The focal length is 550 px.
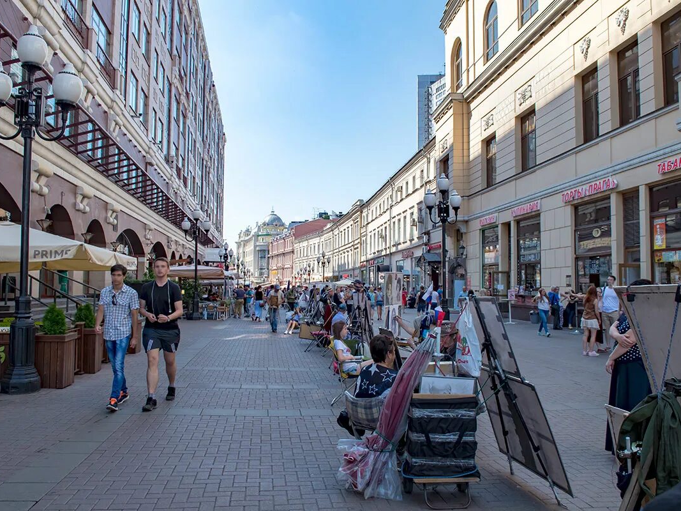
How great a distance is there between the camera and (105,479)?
457cm

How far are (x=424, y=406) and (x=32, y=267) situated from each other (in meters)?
11.0

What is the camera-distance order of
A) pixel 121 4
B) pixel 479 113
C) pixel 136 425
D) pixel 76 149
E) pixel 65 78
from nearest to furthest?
pixel 136 425
pixel 65 78
pixel 76 149
pixel 121 4
pixel 479 113

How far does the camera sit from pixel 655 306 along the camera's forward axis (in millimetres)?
3187

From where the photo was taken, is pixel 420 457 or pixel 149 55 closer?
pixel 420 457

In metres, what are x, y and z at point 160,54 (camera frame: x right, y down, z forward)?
(-10.31, -11.52, 31.60)

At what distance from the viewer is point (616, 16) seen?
1740 cm

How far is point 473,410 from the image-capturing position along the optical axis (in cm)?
410

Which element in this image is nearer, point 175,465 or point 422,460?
point 422,460

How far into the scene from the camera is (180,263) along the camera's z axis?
38.4m

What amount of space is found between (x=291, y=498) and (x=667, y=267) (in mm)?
14943

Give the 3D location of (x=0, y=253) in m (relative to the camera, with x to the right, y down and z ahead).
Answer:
(-5.53, -0.03, 9.04)

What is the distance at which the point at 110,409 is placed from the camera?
685 centimetres

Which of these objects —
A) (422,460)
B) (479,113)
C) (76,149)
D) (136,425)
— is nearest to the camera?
(422,460)

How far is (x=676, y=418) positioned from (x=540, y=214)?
20888 millimetres

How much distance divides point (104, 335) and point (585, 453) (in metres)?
5.72

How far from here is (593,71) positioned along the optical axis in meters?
19.1

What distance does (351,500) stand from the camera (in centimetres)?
421

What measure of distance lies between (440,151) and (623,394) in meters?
29.4

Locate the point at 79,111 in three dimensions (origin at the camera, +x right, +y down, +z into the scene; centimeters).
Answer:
(-789, -436, 1674)

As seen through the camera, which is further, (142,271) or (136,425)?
(142,271)

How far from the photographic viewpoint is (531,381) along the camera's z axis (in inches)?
371

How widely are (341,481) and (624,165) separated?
15996 millimetres
